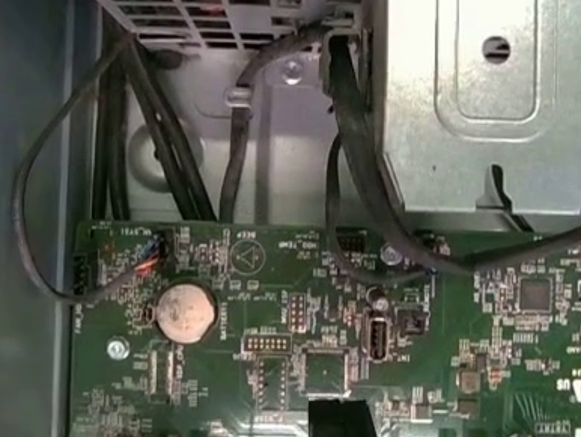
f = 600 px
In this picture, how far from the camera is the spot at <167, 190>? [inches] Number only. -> 8.9
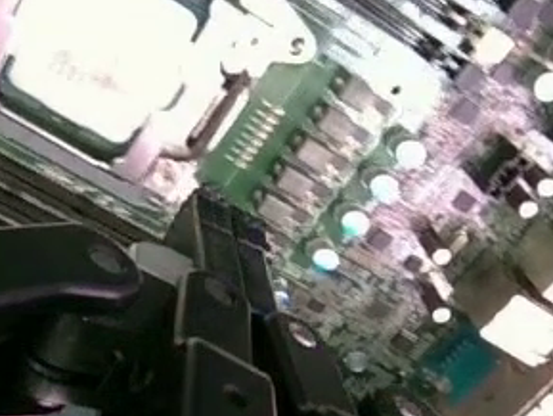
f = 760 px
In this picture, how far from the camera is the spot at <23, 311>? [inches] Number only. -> 3.7
